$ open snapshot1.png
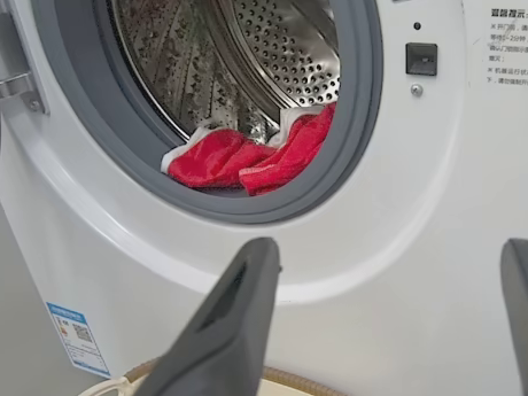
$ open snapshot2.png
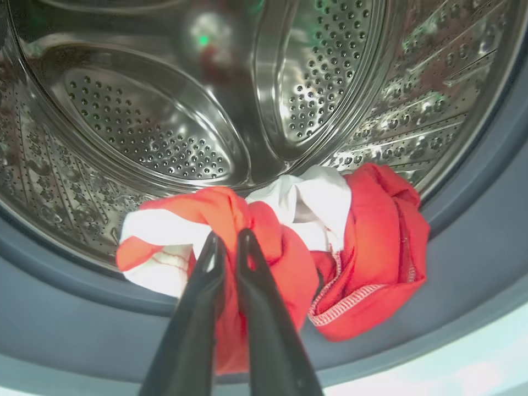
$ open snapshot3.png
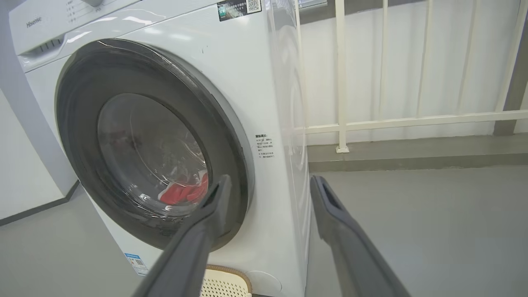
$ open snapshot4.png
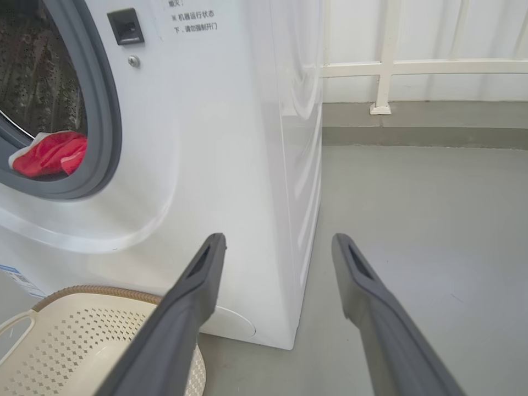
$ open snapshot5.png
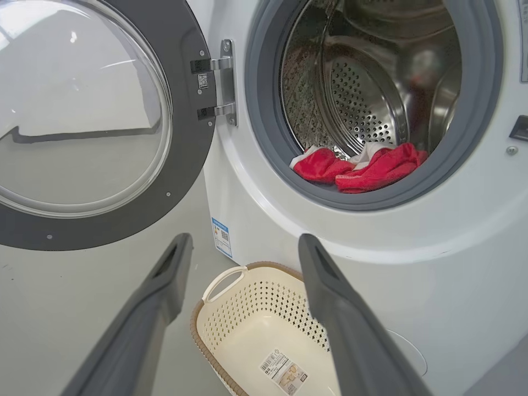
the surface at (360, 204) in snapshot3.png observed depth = 84.9 centimetres.
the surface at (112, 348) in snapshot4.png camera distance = 47.0 centimetres.
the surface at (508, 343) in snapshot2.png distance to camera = 16.3 centimetres.
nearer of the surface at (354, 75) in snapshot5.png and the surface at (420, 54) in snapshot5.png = The surface at (420, 54) in snapshot5.png.
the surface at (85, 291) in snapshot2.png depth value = 17.2 centimetres.
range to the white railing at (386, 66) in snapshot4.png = 83.4 centimetres.
